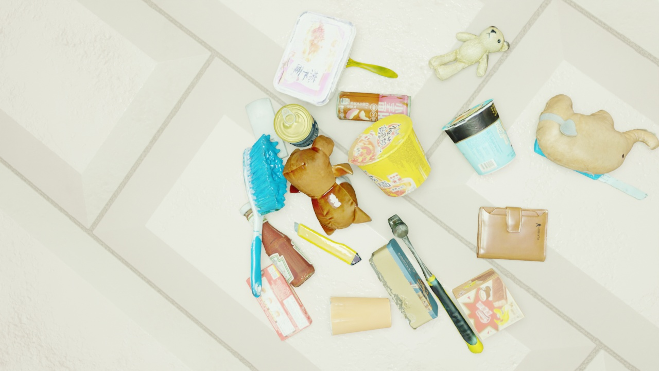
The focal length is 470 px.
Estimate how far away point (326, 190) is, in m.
0.881
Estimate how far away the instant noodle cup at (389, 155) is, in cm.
91.3
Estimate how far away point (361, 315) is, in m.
0.928
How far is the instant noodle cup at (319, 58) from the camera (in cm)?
95.8
